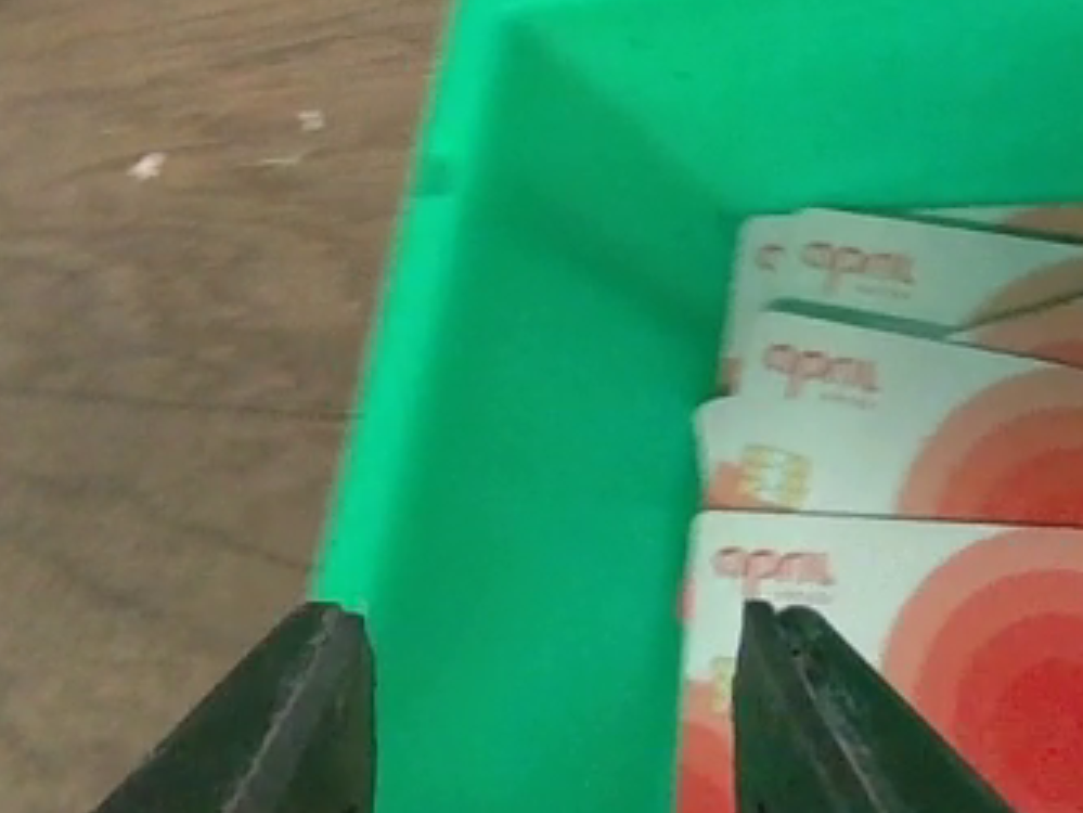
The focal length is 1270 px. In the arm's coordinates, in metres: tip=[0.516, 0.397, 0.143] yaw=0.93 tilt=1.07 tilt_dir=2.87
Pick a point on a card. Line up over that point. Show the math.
Card: pixel (853, 421)
Where the gripper would land: (1004, 808)
Gap right in the image ~ -0.011 m
Gap up in the image ~ 0.057 m
Image right, in the arm's axes = (cos(yaw), sin(yaw)) = (cos(0.93), sin(0.93)) = (0.598, 0.802)
Image up, in the arm's axes = (-sin(yaw), cos(yaw)) = (-0.802, 0.598)
Move = gap right * image right + gap up * image up = -0.011 * (0.598, 0.802) + 0.057 * (-0.802, 0.598) = (-0.052, 0.025) m
New position = tip + move = (0.516, 0.397) + (-0.052, 0.025) = (0.464, 0.422) m
Length of the move = sqrt((-0.052)**2 + 0.025**2) = 0.058 m
Lined up already (within 0.02 m)? 0.058 >= 0.02, so no
